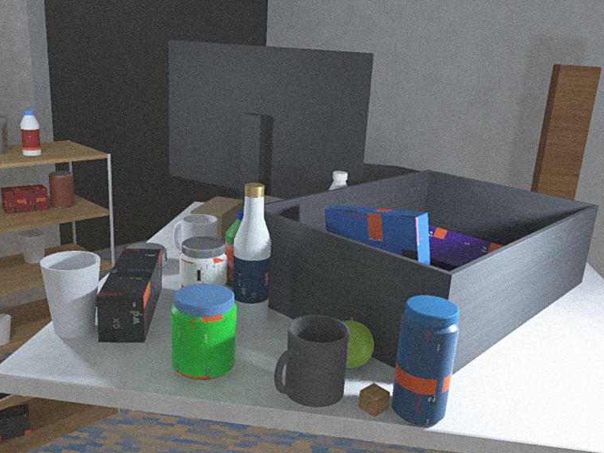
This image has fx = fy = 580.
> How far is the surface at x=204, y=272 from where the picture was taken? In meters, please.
0.906 m
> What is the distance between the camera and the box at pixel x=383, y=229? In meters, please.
0.956 m
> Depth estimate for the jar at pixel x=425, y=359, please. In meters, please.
0.701 m
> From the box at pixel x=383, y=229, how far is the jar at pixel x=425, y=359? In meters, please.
0.298 m
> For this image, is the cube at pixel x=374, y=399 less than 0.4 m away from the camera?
no
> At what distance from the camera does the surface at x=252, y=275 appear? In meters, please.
0.935 m
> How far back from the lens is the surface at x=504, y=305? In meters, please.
0.938 m
